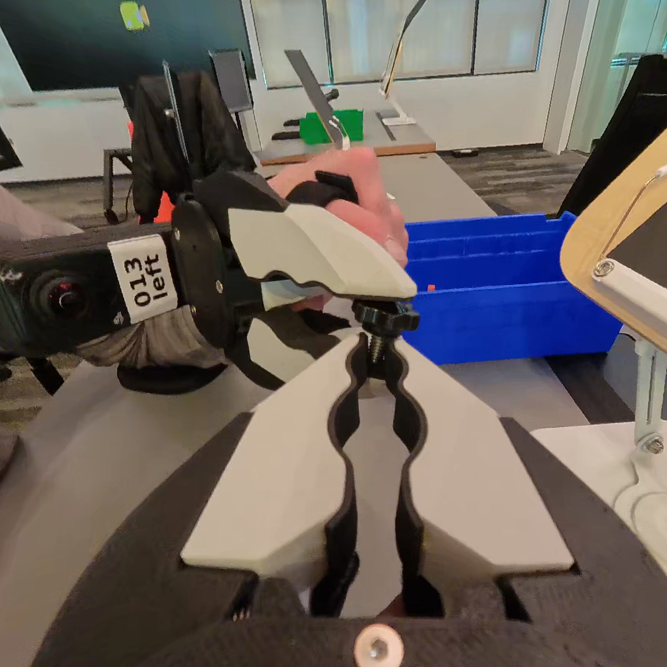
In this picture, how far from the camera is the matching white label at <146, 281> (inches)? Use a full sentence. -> The distance from the camera to the matching white label at <146, 281> is 8.6 inches.
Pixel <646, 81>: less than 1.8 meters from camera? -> Yes
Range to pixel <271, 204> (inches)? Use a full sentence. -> The distance from the camera to pixel <271, 204> is 6.0 inches.
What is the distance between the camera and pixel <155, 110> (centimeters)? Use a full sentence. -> Seen from the camera, pixel <155, 110> lies at a depth of 215.5 centimeters.
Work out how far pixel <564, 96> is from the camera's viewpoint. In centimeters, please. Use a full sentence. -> Pixel <564, 96> is at a depth of 440.9 centimeters.
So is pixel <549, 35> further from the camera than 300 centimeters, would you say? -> Yes
